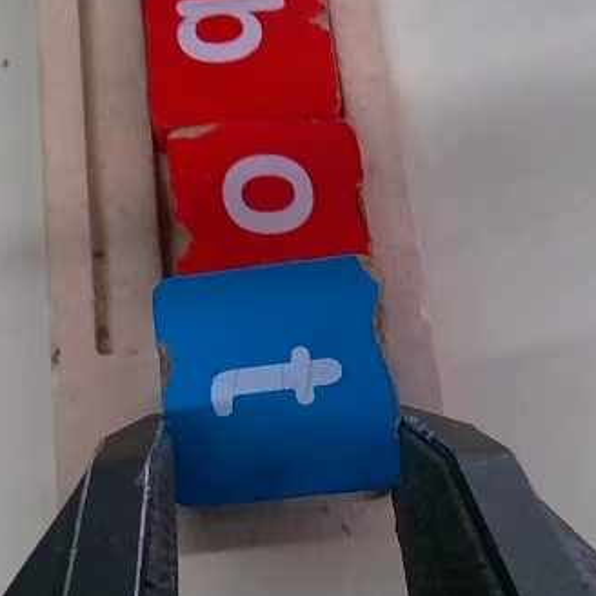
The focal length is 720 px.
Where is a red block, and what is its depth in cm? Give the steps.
Pixel: (264, 191)
Edges: (174, 202), (360, 181)
Span in the image = √((360 - 174)² + (202 - 181)²) = 187 px
Actual span ≈ 3.0 cm
Depth = focal length · actual span / span in the image = 720 · 3.0 / 187 = 11.6 cm
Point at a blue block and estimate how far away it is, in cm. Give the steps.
Pixel: (280, 391)
Edges: (265, 267), (290, 497)
Span in the image = √((290 - 265)² + (497 - 267)²) = 231 px
Actual span ≈ 3.2 cm
Depth = focal length · actual span / span in the image = 720 · 3.2 / 231 = 10.0 cm
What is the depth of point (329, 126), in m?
0.117
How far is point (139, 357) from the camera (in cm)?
11.5
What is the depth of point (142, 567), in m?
0.066
